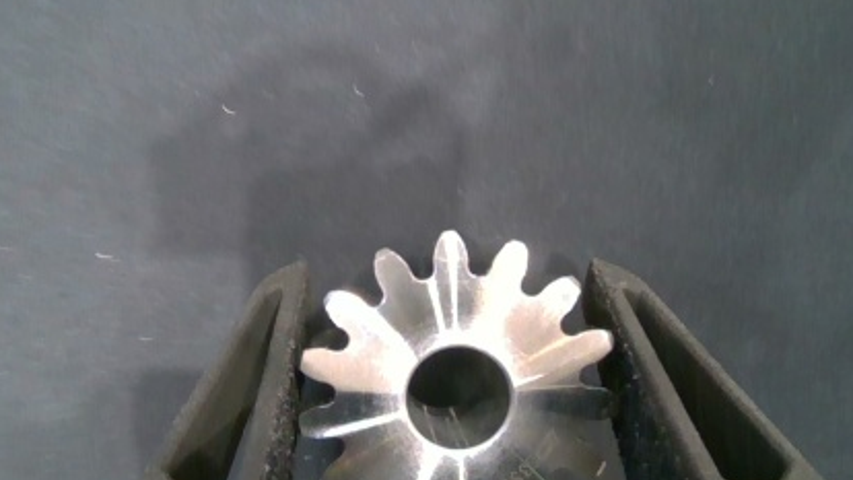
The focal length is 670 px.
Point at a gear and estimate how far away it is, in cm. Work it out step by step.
Pixel: (501, 392)
Edges: (333, 385), (596, 404)
Apparent span = √((596 - 333)² + (404 - 385)²) = 264 px
Physical span ≈ 4.1 cm
Distance from the camera = focal length · physical span / apparent span = 670 · 4.1 / 264 = 10.4 cm
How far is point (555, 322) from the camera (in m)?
0.107
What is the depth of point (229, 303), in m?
0.138
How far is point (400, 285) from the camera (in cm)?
11.0
